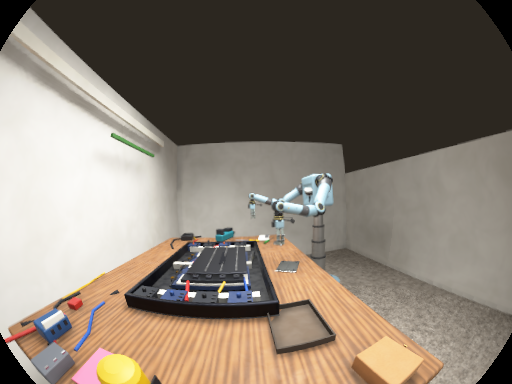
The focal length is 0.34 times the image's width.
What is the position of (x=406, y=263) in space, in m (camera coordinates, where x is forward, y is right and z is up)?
(1.659, 2.079, -0.988)

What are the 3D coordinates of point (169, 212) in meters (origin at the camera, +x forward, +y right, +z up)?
(2.697, -1.450, -0.344)

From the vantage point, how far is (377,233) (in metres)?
2.373

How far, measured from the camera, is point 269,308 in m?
0.510

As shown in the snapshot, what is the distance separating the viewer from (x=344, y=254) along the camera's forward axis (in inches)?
116.55

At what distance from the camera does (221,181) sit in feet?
10.461

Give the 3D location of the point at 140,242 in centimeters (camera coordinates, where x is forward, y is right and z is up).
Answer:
(170.1, -135.6, -59.3)

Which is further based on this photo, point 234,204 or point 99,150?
point 234,204

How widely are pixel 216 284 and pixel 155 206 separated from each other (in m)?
1.945

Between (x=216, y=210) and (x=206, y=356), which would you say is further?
(x=216, y=210)

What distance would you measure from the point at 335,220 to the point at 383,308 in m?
2.298

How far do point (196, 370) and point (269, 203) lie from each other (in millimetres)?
1628

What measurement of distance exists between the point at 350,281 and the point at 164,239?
274.7 cm

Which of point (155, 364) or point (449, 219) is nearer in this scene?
point (155, 364)

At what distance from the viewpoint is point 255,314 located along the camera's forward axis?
50.5 centimetres

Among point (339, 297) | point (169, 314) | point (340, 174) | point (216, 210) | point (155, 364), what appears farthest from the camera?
point (340, 174)

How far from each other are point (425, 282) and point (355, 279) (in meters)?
1.018

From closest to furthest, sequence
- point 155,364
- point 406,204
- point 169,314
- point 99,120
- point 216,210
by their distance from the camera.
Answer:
point 155,364 → point 169,314 → point 99,120 → point 406,204 → point 216,210

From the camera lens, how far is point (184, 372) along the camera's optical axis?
0.238m

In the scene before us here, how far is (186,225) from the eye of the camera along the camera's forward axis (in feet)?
10.168

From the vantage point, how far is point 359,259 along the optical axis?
2573mm

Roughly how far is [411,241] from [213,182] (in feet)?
10.983

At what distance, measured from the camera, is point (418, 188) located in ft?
5.083
